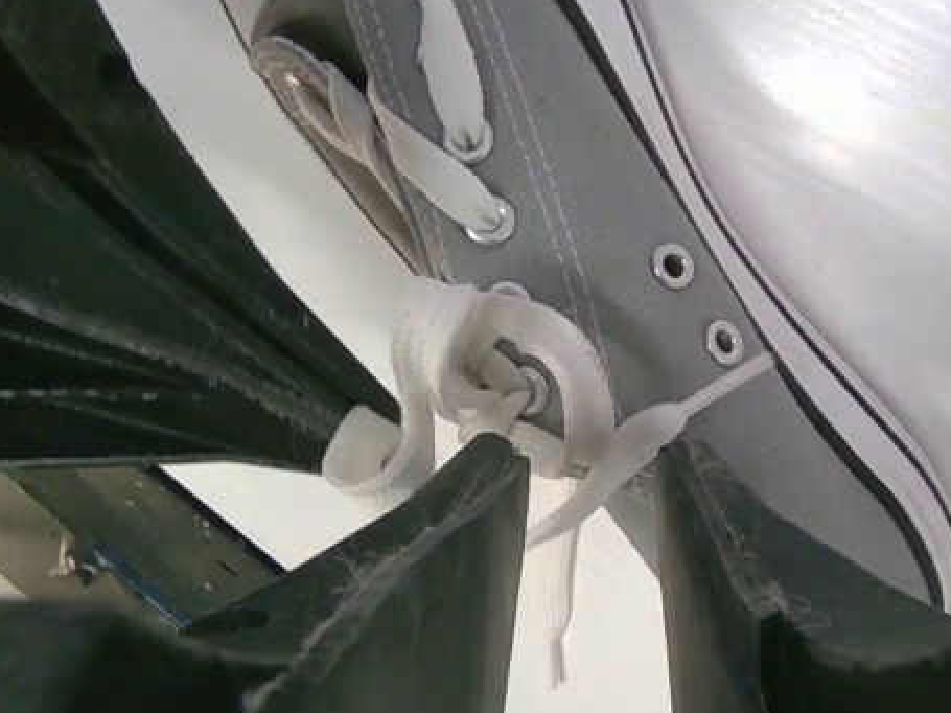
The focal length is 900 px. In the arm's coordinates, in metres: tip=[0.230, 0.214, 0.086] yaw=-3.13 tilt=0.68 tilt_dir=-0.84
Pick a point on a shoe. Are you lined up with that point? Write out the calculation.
Shoe: at (600, 333)
Where the gripper would land, going straight down: (615, 425)
Error right in the picture ~ -0.011 m
Error up in the picture ~ 0.010 m
Picture right, in the arm's axes = (cos(yaw), sin(yaw)) = (cos(-3.13), sin(-3.13)) = (-1.000, -0.012)
Picture up, in the arm's axes = (-sin(yaw), cos(yaw)) = (0.012, -1.000)
Move = error right * picture right + error up * picture up = -0.011 * (-1.000, -0.012) + 0.010 * (0.012, -1.000) = (0.011, -0.010) m
New position = tip + move = (0.230, 0.214) + (0.011, -0.010) = (0.241, 0.204) m
Distance to move = sqrt(0.011**2 + (-0.010)**2) = 0.015 m
Lined up (within 0.02 m)? 0.015 < 0.02, so yes
